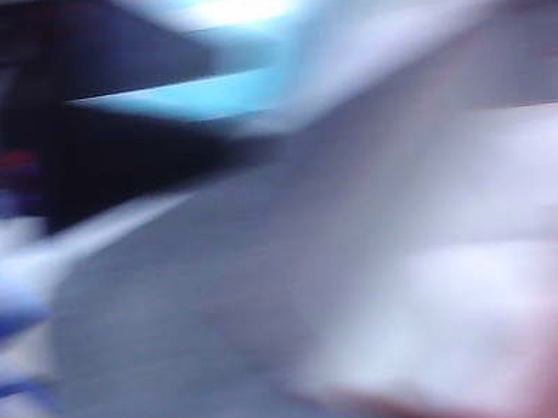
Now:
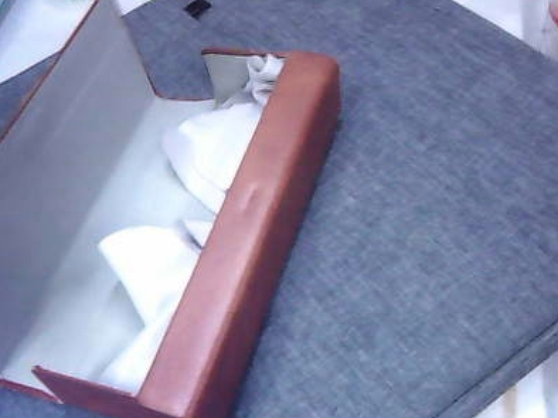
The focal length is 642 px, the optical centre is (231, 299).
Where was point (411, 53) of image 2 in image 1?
out of view
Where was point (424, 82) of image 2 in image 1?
out of view
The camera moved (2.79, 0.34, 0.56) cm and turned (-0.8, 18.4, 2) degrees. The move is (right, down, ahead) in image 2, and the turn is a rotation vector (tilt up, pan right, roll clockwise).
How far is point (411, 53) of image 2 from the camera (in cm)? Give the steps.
In image 1: out of view, so can't triangulate
Depth ≈ 29.6 cm
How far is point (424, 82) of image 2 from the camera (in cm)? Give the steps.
In image 1: out of view, so can't triangulate
Depth ≈ 28.5 cm
